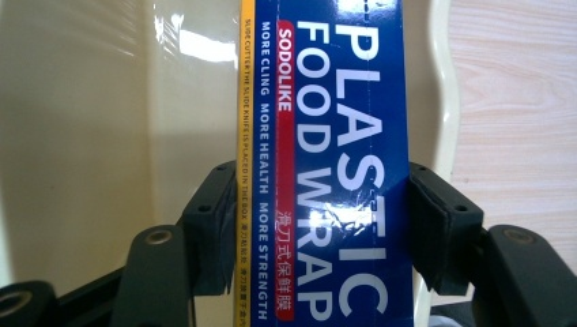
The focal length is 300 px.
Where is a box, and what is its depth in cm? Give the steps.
Pixel: (323, 273)
Edges: (238, 163), (407, 163)
Size in pixels = 407 − 238 = 169 px
True size ≈ 5.1 cm
Depth = focal length × true size ÷ size in pixels = 300 × 5.1 ÷ 169 = 9.1 cm
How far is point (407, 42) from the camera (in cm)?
12.8
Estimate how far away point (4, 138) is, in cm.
9.2
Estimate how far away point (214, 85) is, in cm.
23.9
